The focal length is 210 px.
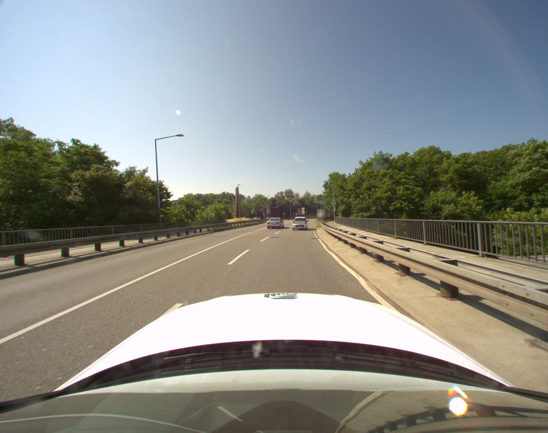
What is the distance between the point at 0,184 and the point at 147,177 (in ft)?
27.4

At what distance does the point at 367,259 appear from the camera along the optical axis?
251 inches

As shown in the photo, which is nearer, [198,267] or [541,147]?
[198,267]

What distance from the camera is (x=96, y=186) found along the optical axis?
55.1 ft

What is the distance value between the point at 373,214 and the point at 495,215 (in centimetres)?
3050

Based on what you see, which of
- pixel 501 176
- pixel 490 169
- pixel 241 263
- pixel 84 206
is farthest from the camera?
pixel 501 176

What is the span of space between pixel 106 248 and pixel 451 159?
179 ft

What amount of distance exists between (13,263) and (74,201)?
10299 millimetres

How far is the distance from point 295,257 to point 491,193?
56.5 metres

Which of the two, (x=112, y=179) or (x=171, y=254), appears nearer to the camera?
(x=171, y=254)

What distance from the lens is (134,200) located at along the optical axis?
1743 cm

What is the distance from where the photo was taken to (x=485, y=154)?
45232 mm

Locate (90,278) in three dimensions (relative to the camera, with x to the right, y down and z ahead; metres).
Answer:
(-4.82, 1.59, 5.28)

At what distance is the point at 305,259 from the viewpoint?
23.9 ft

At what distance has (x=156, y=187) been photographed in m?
20.6

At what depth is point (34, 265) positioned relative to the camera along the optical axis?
252 inches

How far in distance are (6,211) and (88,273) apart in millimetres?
14455

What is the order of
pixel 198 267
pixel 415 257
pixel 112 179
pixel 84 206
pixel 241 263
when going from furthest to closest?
pixel 112 179 > pixel 84 206 > pixel 241 263 > pixel 198 267 > pixel 415 257

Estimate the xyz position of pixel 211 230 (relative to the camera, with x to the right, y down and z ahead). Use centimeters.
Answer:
(-673, 153, 2079)

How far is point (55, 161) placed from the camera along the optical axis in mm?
16785

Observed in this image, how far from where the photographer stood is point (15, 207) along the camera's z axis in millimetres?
13044

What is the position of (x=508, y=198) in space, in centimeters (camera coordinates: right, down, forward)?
(4564, -328, 4053)

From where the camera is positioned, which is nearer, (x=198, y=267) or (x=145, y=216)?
(x=198, y=267)
